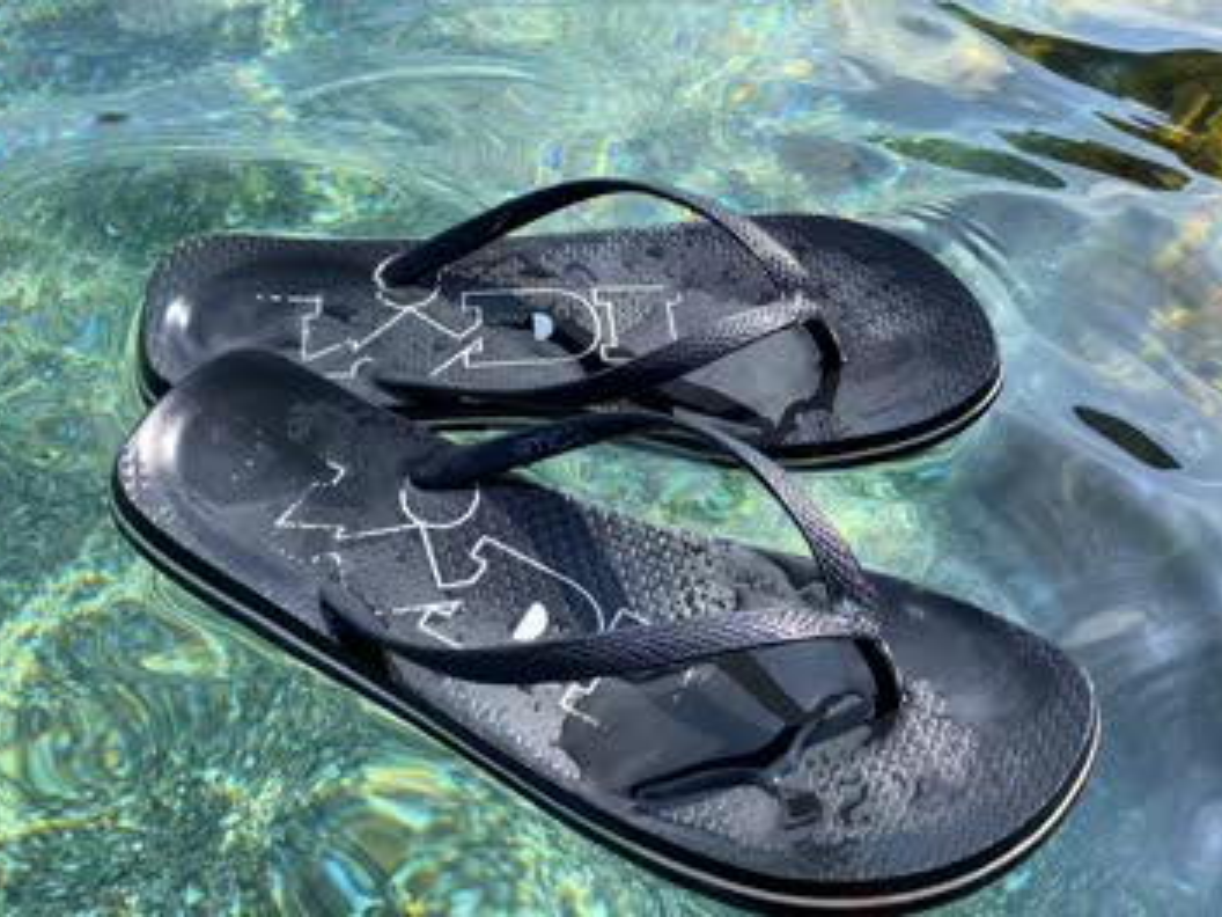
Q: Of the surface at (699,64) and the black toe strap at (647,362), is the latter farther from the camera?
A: nope
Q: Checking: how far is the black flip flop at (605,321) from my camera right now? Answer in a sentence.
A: From where the picture was taken, the black flip flop at (605,321) is about 0.813 metres away.
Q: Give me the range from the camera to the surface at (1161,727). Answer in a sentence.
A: The camera sees the surface at (1161,727) at a depth of 0.718 metres.
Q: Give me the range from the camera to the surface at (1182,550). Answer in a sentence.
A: The estimated depth of the surface at (1182,550) from the camera is 0.767 metres.
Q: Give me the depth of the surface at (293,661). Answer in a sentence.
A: The estimated depth of the surface at (293,661) from the camera is 0.729 metres.
